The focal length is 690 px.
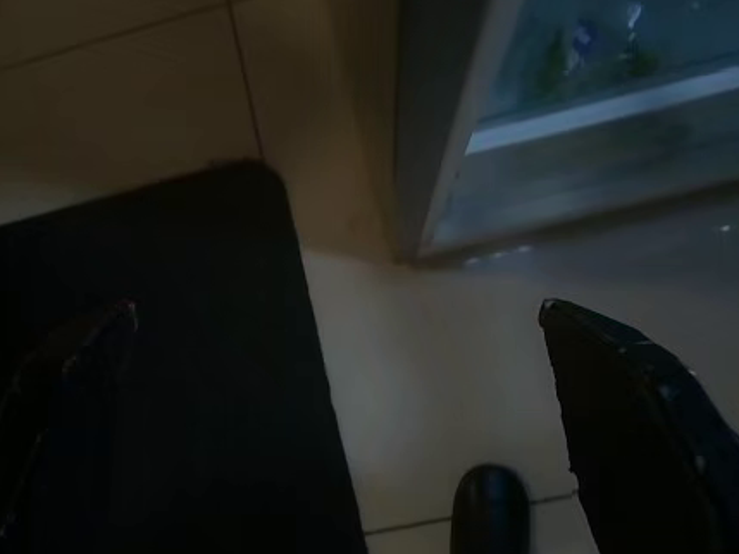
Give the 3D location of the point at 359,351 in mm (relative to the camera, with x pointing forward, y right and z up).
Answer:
(678, -11, -72)

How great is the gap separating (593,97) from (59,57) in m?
0.625

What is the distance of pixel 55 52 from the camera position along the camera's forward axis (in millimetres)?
777

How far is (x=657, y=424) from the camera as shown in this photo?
0.263 feet

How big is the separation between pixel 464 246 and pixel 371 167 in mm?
122

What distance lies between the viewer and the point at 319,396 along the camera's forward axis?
672mm

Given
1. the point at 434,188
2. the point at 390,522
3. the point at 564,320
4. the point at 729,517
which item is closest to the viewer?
the point at 729,517

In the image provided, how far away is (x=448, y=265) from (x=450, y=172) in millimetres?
309

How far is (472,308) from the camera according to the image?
0.679 m

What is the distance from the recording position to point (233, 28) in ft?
2.456

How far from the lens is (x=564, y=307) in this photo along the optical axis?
4.33 inches

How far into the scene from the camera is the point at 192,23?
2.483ft

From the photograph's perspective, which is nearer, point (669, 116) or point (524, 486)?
point (669, 116)

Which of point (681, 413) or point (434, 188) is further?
point (434, 188)

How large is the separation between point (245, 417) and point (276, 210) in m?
0.209

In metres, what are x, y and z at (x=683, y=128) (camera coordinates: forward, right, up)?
(0.494, 0.213, 0.102)

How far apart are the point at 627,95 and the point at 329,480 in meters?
0.428

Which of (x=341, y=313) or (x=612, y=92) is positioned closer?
(x=612, y=92)

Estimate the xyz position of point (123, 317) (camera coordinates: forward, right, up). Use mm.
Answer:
(105, -38, -6)

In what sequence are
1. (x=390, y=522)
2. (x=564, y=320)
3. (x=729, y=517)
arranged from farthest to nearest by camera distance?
(x=390, y=522) → (x=564, y=320) → (x=729, y=517)

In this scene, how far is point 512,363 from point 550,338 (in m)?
0.571

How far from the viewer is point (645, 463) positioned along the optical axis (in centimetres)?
8.3

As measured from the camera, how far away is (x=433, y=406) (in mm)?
668
